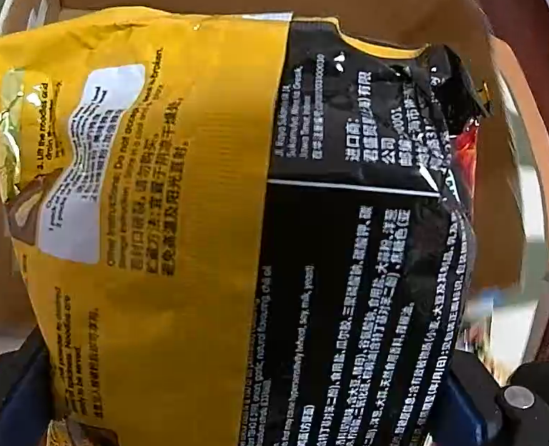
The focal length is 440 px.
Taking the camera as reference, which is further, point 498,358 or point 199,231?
point 498,358

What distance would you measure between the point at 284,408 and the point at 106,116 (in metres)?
0.063

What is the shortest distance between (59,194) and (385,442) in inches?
3.14

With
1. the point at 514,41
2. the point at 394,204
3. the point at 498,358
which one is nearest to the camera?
the point at 394,204

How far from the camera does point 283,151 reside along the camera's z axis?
69 mm

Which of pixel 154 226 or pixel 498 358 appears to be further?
pixel 498 358

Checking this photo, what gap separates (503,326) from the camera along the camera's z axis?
0.363 metres

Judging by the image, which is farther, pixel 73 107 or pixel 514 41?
pixel 514 41

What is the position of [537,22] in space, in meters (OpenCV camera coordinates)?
(1.310, -0.928, 1.685)

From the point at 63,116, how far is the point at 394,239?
6.6 centimetres

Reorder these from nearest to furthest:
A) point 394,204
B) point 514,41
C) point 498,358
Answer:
1. point 394,204
2. point 498,358
3. point 514,41

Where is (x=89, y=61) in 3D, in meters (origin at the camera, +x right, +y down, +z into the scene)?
(-0.037, -0.033, 0.079)

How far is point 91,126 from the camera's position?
0.075 m

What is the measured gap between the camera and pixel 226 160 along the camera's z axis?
0.223 ft

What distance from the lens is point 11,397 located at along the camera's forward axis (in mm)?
66

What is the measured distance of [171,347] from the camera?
73 millimetres

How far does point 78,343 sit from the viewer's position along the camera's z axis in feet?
0.243

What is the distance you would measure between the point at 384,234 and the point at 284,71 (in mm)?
34

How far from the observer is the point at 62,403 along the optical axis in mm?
80

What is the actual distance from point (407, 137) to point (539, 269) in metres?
0.403

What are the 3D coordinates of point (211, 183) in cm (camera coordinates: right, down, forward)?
(-1.0, -0.6, 6.8)

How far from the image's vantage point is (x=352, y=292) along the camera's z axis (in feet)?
0.232
